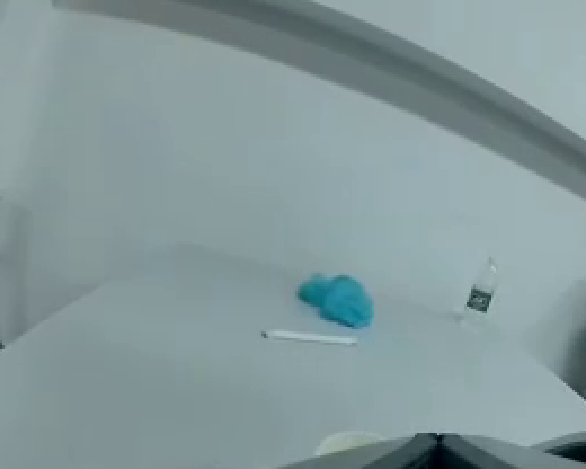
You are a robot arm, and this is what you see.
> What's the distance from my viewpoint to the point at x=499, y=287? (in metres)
About 1.044m.
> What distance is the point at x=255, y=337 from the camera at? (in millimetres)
Close to 568mm.
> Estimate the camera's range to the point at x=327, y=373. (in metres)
It's about 0.502m away.
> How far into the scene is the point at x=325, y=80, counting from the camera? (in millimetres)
It's about 1015mm away.
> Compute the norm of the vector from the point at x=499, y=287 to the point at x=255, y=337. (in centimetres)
roughly 91.9cm
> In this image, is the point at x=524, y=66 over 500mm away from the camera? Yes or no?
yes
